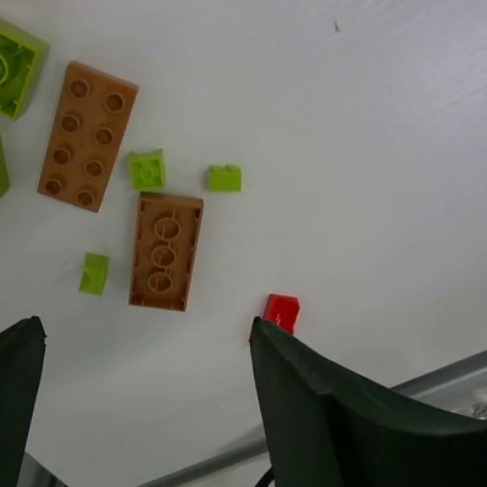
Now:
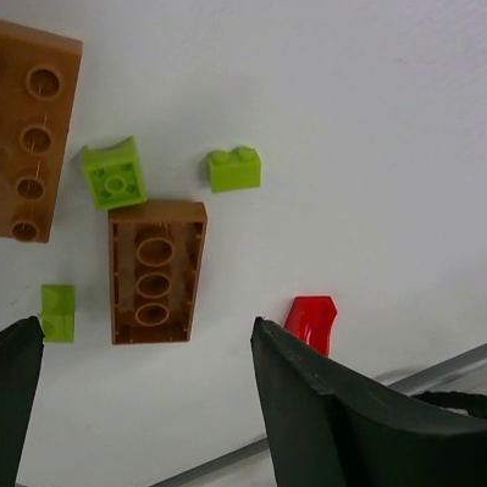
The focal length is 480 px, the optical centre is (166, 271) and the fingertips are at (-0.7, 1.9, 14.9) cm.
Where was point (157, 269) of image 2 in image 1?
[167, 243]
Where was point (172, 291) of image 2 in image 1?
[176, 264]
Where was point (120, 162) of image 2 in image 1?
[151, 159]
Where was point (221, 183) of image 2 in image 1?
[215, 185]
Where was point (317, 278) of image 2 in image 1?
[287, 279]
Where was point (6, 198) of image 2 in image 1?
[78, 173]
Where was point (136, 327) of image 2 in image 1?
[147, 293]
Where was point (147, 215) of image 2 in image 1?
[164, 199]
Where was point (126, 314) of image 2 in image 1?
[141, 280]
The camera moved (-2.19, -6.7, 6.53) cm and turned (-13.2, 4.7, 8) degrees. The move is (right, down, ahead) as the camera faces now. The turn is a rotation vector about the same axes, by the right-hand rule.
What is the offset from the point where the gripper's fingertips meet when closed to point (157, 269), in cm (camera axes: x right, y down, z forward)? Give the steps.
Match in image 1: (167, 243)
Lens distortion: small
With the camera's turn undone = (167, 243) rotated by (13.2, -4.7, -8) degrees = (115, 131)
Shift in y = 131 - 269 = -138 px
Pixels from centre = 131 - 271 = -140 px
Depth = (focal length * move down - pixels from centre * move ahead) / shift = (480 * (-6.7) - (-140) * 6.53) / (-138) = (-3216 - (-914.2)) / (-138) = -2301.8 / (-138) = 16.7 cm
Right of the camera = (x - centre x) * depth / focal length = (157 - 166) * 16.7 / 480 = -0.3 cm
Down from the camera = (y - centre y) * depth / focal length = (269 - 271) * 16.7 / 480 = -0.1 cm
From the fingertips = (right, down, depth) - fingertips = (-0.3, -0.1, 16.7) - (-0.7, 1.9, 14.9) = (0.4, -2.0, 1.8) cm
Between the fingers? no
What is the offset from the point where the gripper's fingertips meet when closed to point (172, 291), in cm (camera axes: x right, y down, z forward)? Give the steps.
Match in image 1: (176, 264)
Lens distortion: small
With the camera's turn undone = (176, 264) rotated by (13.2, -4.7, -8) degrees = (127, 153)
Shift in y = 153 - 291 = -138 px
Pixels from centre = 153 - 271 = -118 px
Depth = (focal length * move down - pixels from centre * move ahead) / shift = (480 * (-6.7) - (-118) * 6.53) / (-138) = (-3216 - (-770.54)) / (-138) = -2445.46 / (-138) = 17.7 cm
Right of the camera = (x - centre x) * depth / focal length = (172 - 166) * 17.7 / 480 = 0.2 cm
Down from the camera = (y - centre y) * depth / focal length = (291 - 271) * 17.7 / 480 = 0.7 cm
From the fingertips = (right, down, depth) - fingertips = (0.2, 0.7, 17.7) - (-0.7, 1.9, 14.9) = (0.9, -1.2, 2.8) cm
Between the fingers? no
